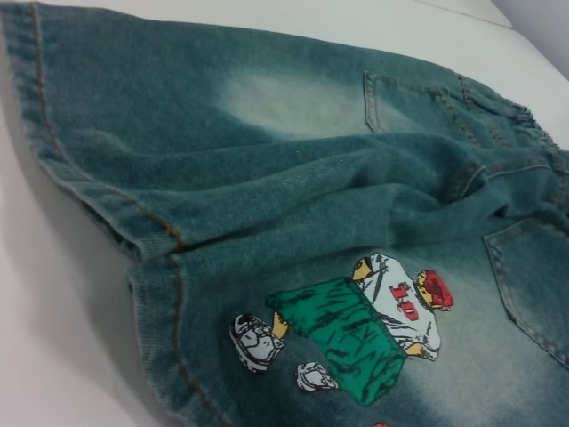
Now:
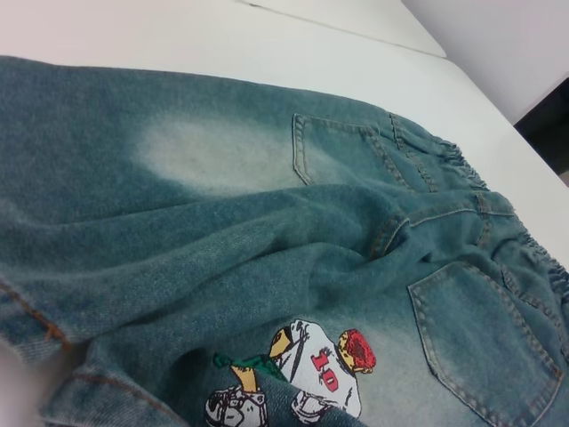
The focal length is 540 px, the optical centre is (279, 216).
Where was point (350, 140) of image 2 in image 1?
[420, 100]
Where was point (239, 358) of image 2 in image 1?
[323, 278]
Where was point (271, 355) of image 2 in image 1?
[354, 278]
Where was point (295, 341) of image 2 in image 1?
[375, 270]
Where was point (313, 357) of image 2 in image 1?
[392, 287]
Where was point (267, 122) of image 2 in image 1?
[338, 79]
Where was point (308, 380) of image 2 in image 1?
[388, 305]
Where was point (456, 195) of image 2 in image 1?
[531, 151]
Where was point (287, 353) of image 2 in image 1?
[369, 279]
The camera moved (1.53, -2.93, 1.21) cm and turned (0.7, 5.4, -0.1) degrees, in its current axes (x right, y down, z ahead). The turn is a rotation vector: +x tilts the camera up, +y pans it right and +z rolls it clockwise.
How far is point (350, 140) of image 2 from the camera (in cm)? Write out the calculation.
Match in image 1: (420, 100)
Lens distortion: small
Corrected for the turn = (420, 100) rotated by (-0.7, -5.4, 0.1) degrees = (367, 109)
Shift in y = 109 - 140 = -31 px
Pixels from centre = 109 - 216 = -107 px
Depth = (focal length * move down - pixels from centre * move ahead) / shift = (540 * (-2.93) - (-107) * 1.21) / (-31) = (-1582.2 - (-129.47)) / (-31) = -1452.73 / (-31) = 46.9 cm
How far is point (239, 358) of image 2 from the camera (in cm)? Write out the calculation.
Match in image 1: (323, 278)
Lens distortion: small
Corrected for the turn = (323, 278) rotated by (-0.7, -5.4, 0.1) degrees = (272, 285)
Shift in y = 285 - 358 = -73 px
Pixels from centre = 285 - 216 = 69 px
Depth = (focal length * move down - pixels from centre * move ahead) / shift = (540 * (-2.93) - 69 * 1.21) / (-73) = (-1582.2 - 83.49) / (-73) = -1665.69 / (-73) = 22.8 cm
